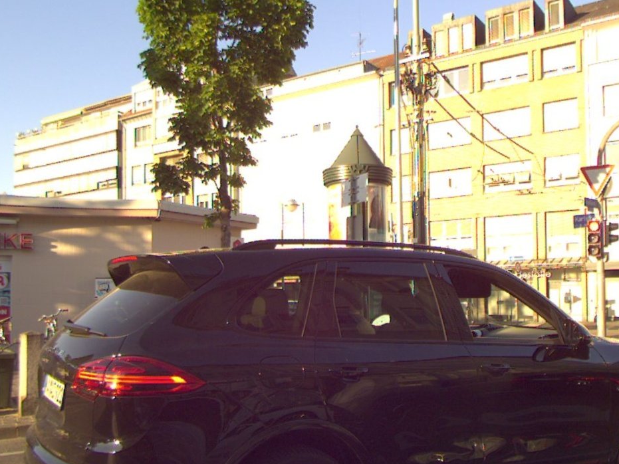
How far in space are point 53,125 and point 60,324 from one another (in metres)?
69.0

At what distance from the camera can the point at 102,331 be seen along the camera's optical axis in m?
2.88

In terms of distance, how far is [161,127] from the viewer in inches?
409

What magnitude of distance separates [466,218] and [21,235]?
2993cm

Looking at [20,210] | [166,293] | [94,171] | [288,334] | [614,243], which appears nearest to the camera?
[166,293]

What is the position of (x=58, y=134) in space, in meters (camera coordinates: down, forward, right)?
(-9.27, 66.45, -25.08)

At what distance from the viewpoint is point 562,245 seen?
126 feet

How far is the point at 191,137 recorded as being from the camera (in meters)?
10.2

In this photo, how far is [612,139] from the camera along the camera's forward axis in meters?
38.4

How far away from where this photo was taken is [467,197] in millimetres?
41554

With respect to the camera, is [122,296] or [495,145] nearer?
[122,296]

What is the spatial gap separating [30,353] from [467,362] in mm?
2226

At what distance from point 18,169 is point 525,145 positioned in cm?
5316

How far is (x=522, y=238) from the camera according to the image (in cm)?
3963

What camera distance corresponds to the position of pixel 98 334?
9.47ft

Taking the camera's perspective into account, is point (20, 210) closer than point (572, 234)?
Yes

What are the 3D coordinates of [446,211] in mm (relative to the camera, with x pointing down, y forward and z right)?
(-1242, 42351, 8846)

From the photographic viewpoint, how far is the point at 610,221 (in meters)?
36.8

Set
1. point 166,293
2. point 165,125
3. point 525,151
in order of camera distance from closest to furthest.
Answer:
point 166,293, point 165,125, point 525,151

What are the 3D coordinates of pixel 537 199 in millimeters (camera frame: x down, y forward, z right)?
(-1853, 39036, 13604)

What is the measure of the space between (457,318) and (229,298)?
2.54 metres

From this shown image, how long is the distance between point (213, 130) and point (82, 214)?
31.0ft

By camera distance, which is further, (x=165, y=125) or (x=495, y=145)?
(x=495, y=145)
